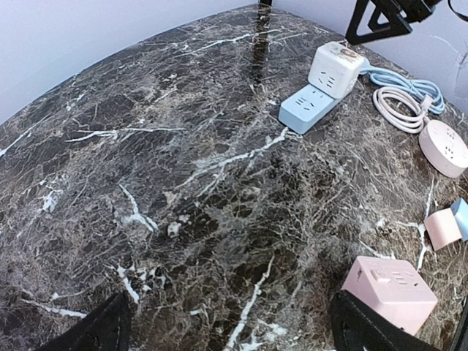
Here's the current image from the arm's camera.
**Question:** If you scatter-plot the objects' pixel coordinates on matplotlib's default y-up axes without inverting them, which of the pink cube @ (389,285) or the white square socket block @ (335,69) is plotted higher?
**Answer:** the pink cube

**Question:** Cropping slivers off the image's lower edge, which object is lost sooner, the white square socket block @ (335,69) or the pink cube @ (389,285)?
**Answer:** the pink cube

